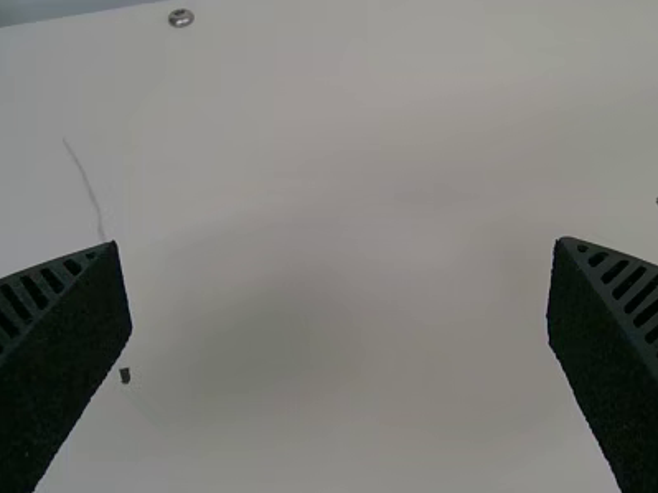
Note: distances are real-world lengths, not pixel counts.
Between pixel column 117, row 474 and pixel column 243, row 173, the distance is 0.137 m.
From the lens, pixel column 609, row 472 is about 0.215 m away.
The estimated depth of pixel column 253, row 291 from the camera is 0.263 m.
Of pixel column 579, row 121 and pixel column 307, row 454, the camera is closer to pixel column 307, row 454.
Pixel column 206, row 178 lies at roughly 0.297 m from the camera.
Measured in 3D, the distance from pixel column 609, row 472 to pixel column 206, row 178 is 0.204 m.
The range from the camera to pixel column 117, row 474 is 0.226 m.
Pixel column 243, row 173 is at a depth of 0.298 m.
